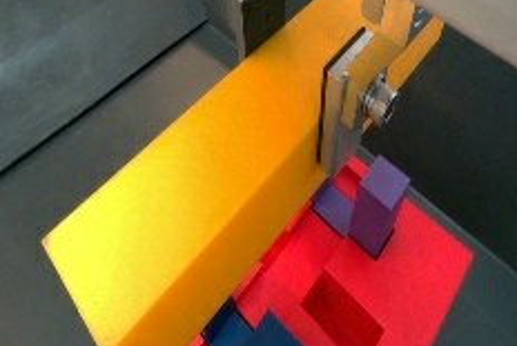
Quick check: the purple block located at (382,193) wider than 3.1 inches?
no
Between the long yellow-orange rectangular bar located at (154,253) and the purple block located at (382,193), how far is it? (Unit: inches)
8
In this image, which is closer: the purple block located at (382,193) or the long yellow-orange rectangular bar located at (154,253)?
long yellow-orange rectangular bar
